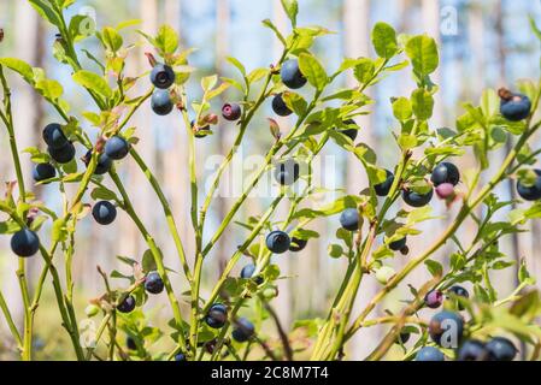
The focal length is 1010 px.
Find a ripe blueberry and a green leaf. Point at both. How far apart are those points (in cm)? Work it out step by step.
Ripe blueberry: pixel (446, 329), depth: about 25.7 cm
Green leaf: pixel (423, 54), depth: about 29.0 cm
Difference in the image plane: about 7.5 cm
Depth difference = 29.0 - 25.7 = 3.3 cm
Straight-line distance = sqrt(difference in the image plane^2 + depth difference^2) = sqrt(7.5^2 + 3.3^2) = 8.2 cm
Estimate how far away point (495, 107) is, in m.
0.27
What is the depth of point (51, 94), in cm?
30.7
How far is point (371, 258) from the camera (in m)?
0.30
